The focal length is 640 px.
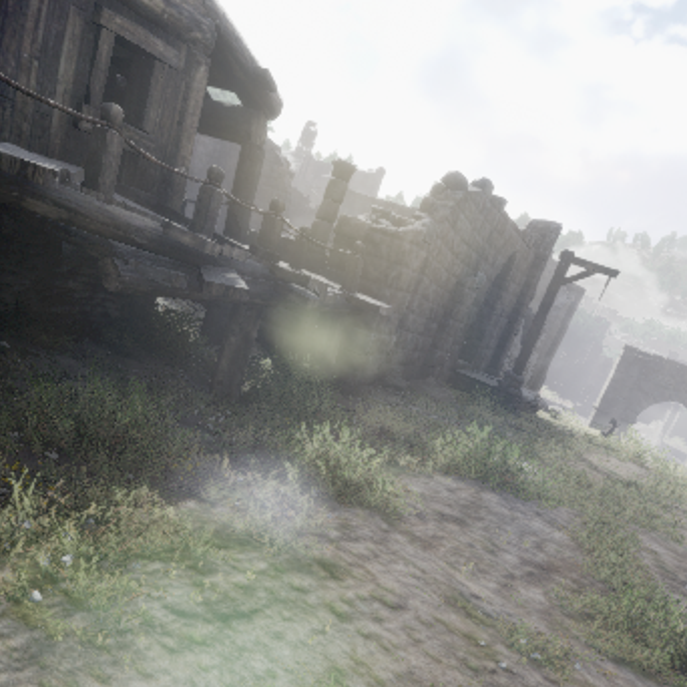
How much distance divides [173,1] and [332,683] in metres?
8.57

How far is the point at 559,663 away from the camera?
14.3 feet

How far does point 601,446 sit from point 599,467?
15.7 feet

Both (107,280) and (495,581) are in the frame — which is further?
(107,280)

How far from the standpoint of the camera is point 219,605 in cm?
351

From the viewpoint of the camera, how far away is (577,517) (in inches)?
339

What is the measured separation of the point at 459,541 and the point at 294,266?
6308mm

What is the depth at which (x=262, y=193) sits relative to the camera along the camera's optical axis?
120ft

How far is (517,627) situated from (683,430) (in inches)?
3283

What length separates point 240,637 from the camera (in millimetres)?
3289

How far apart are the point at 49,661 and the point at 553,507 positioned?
7.16 metres

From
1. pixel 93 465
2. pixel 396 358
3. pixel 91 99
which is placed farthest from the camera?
pixel 396 358

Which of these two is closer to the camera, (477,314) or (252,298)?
(252,298)

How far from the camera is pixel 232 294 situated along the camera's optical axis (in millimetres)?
6785

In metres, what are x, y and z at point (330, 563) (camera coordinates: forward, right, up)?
(4.54, -0.10, -1.61)

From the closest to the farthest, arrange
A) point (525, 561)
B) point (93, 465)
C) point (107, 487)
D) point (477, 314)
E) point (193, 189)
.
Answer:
point (107, 487)
point (93, 465)
point (525, 561)
point (477, 314)
point (193, 189)

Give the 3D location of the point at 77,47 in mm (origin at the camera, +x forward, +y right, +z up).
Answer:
(7783, -3164, 3447)

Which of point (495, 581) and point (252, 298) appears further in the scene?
point (252, 298)

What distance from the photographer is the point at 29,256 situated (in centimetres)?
791

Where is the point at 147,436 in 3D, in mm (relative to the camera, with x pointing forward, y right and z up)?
(5622, -1774, -858)

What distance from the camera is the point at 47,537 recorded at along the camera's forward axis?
368cm

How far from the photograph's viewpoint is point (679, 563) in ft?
27.1

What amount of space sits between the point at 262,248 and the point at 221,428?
8.27 feet
